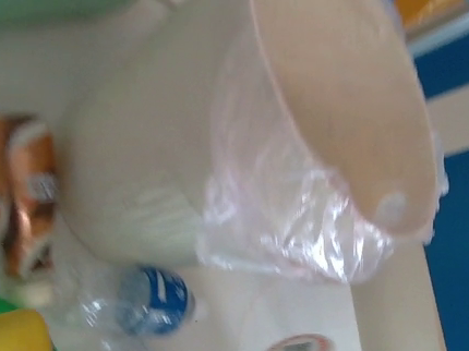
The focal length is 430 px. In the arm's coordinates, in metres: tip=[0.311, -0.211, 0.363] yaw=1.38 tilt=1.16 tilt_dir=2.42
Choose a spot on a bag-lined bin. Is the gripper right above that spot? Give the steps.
Bag-lined bin: pixel (145, 161)
Going straight down, the gripper lands: left of the picture
Gap right in the picture: about 0.080 m
Gap up in the picture: about 0.138 m
Picture right, in the arm's axes = (cos(yaw), sin(yaw)) = (cos(1.38), sin(1.38)) = (0.190, 0.982)
Picture up, in the arm's axes = (-sin(yaw), cos(yaw)) = (-0.982, 0.190)
Move = gap right * picture right + gap up * picture up = 0.080 * (0.190, 0.982) + 0.138 * (-0.982, 0.190) = (-0.120, 0.105) m
New position = tip + move = (0.311, -0.211) + (-0.120, 0.105) = (0.191, -0.106) m
Distance to move = sqrt((-0.120)^2 + 0.105^2) = 0.159 m
Lined up (within 0.02 m)? 0.159 >= 0.02, so no
